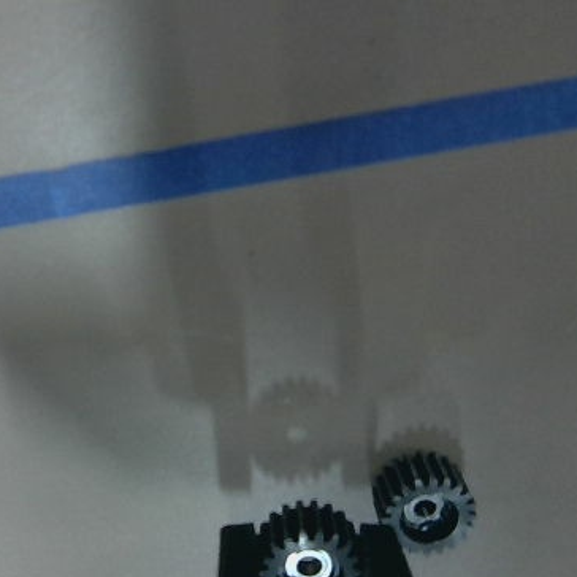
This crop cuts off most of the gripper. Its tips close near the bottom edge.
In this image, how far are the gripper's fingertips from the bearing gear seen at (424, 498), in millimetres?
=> It's 30 millimetres.
